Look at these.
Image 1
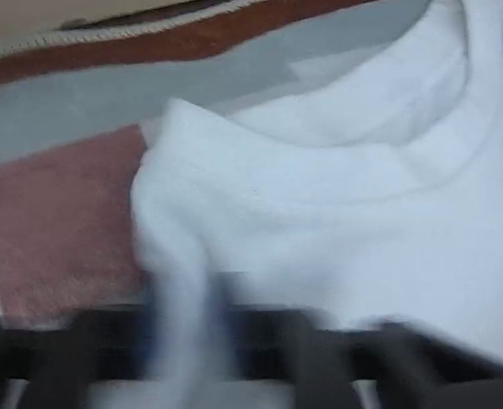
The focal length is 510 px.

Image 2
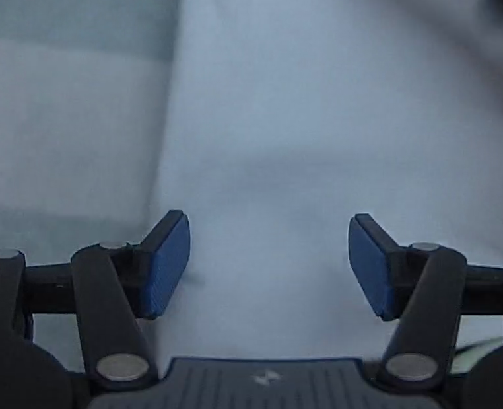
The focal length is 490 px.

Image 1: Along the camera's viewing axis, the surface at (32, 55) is 195 millimeters out.
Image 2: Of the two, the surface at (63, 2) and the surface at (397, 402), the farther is the surface at (63, 2).
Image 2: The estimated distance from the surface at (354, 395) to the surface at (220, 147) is 124 millimeters.
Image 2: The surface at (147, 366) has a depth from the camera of 68 millimeters.
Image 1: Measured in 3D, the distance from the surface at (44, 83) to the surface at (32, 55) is 16 millimeters.
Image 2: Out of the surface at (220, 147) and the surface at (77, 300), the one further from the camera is the surface at (220, 147).
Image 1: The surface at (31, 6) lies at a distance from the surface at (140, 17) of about 52 millimeters.
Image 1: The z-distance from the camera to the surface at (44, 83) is 192 millimeters.
